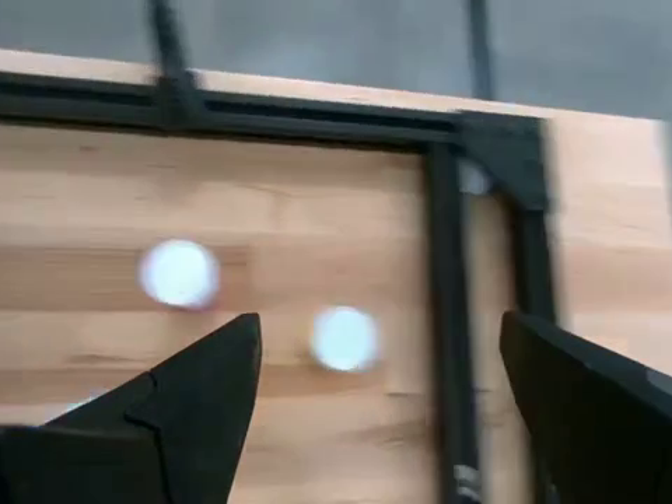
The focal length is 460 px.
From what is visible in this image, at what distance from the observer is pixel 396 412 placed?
25.3cm

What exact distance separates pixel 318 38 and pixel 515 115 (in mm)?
1064

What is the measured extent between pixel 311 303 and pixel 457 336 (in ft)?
0.279

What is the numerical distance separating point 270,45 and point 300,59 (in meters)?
0.084

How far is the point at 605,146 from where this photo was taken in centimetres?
31.8

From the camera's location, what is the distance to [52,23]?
1.040m

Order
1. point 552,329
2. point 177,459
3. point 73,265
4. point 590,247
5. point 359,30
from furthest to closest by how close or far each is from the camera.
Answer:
point 359,30
point 590,247
point 73,265
point 552,329
point 177,459

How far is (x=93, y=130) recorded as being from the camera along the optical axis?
254 mm

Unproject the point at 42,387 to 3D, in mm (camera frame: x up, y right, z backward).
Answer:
(-66, -144, -223)

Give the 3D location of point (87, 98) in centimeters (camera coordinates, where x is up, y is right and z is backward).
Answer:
(8.2, -13.3, -24.2)

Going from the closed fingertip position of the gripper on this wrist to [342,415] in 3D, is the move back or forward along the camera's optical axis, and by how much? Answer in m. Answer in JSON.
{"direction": "forward", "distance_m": 0.138}

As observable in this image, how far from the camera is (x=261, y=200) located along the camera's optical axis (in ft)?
0.869

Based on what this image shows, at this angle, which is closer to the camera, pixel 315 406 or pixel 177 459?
pixel 177 459

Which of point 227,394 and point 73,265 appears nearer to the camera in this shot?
point 227,394

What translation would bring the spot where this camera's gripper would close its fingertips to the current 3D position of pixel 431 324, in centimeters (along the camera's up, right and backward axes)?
(-2.4, 4.3, -15.5)

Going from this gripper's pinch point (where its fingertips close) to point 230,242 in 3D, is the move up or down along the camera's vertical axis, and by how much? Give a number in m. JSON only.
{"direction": "up", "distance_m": 0.024}

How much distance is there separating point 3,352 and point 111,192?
0.095 meters

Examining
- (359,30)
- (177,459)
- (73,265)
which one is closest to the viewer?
(177,459)

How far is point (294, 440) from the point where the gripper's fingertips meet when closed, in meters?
0.159

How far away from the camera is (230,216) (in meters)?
0.260

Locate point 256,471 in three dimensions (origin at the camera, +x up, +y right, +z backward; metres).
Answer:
(-0.113, -0.041, -0.234)

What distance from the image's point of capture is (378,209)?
10.84 inches

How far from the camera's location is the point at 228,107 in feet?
0.827

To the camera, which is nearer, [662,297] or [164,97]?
[164,97]

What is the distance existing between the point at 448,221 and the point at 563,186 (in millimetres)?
94

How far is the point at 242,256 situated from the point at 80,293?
0.085m

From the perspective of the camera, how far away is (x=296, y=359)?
0.817 ft
